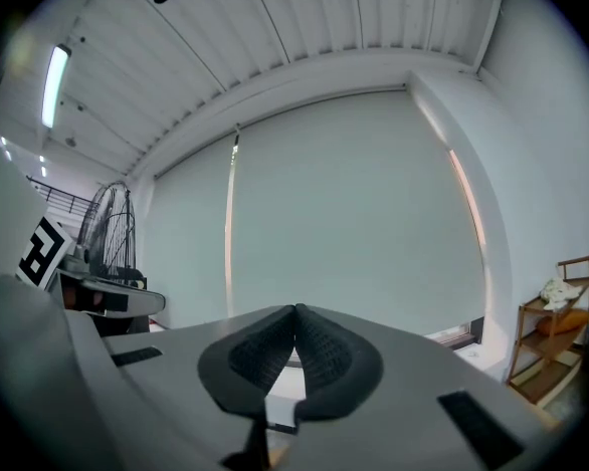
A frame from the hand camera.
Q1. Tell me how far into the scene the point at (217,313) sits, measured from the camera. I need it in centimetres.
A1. 117.4 centimetres

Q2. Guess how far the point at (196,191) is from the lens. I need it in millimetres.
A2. 1551 millimetres

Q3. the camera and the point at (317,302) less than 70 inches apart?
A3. yes

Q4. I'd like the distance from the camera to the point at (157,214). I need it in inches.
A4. 71.0 inches

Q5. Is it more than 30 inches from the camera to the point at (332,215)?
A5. yes

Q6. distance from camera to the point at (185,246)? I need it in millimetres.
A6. 1447 millimetres

